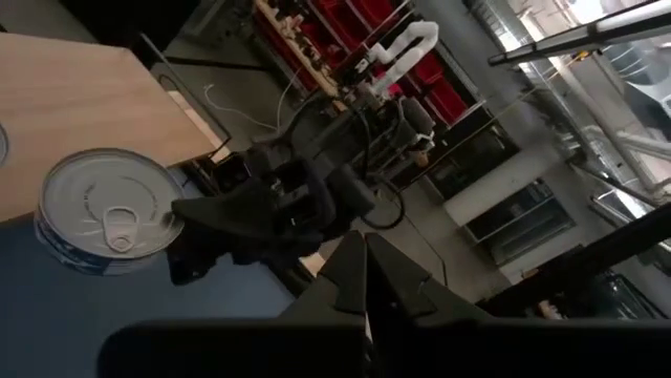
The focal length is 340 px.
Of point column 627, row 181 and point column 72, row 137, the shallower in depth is point column 72, row 137.
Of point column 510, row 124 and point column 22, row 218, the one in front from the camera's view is point column 22, row 218.
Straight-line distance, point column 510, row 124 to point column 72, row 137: 201.5 inches.
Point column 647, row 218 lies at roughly 20.5 inches from the camera.
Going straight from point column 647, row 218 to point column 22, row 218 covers 30.5 inches.
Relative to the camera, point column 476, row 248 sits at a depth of 210.1 inches.
